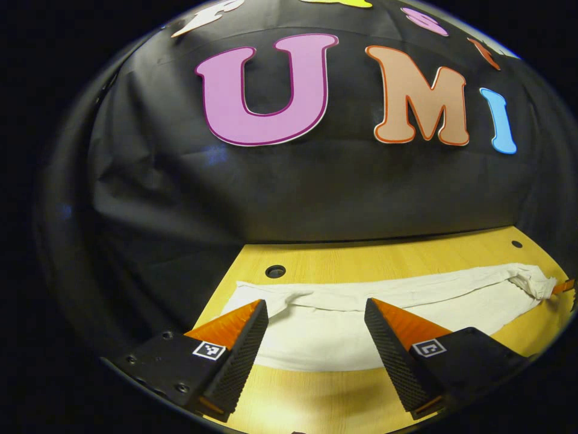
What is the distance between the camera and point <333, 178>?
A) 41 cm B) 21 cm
A
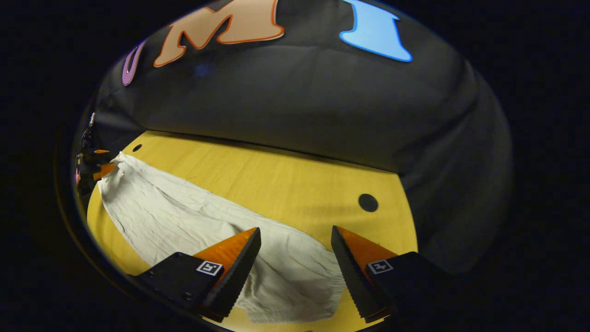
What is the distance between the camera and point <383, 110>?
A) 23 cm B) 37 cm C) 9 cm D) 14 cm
A
